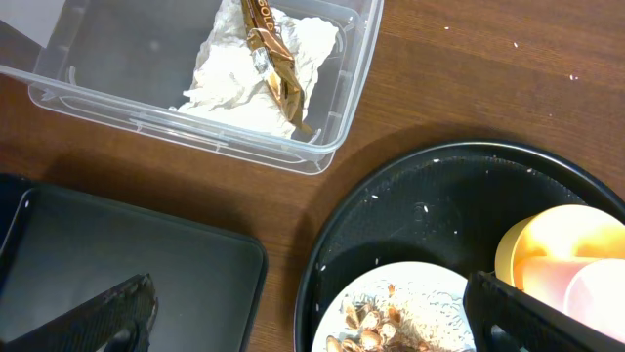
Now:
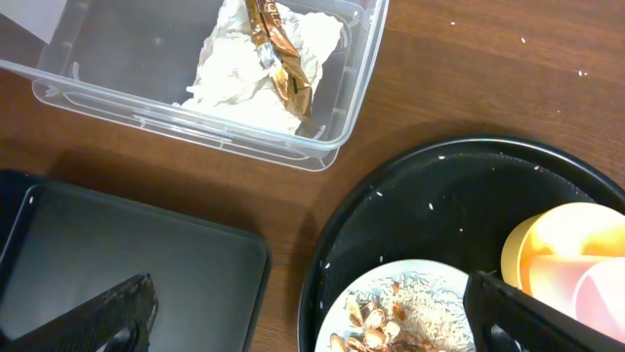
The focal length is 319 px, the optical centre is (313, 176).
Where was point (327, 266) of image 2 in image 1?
[323, 268]
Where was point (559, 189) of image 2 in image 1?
[551, 191]
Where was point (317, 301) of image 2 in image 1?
[313, 304]
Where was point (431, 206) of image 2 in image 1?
[425, 209]
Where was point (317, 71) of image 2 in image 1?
[313, 75]
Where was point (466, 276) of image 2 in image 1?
[462, 277]
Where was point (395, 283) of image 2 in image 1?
[391, 285]
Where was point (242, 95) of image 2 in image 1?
[239, 99]
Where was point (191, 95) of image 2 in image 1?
[188, 99]
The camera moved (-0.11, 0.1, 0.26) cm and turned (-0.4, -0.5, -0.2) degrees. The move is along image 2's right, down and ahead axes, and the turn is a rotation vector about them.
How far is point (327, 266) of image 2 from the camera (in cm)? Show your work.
Match in image 1: (323, 268)
Lens distortion: small
With the camera's turn undone = (323, 268) rotated by (0.4, 0.5, 0.2) degrees = (325, 266)
Shift in x = 325 - 327 = -2 px, too small to triangulate
Estimated depth ≈ 30.9 cm
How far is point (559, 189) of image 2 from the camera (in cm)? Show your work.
Match in image 1: (551, 191)
Lens distortion: small
With the camera's turn undone = (551, 191) rotated by (0.4, 0.5, 0.2) degrees = (555, 190)
Shift in x = 555 - 559 = -4 px, too small to triangulate
Estimated depth ≈ 32.2 cm
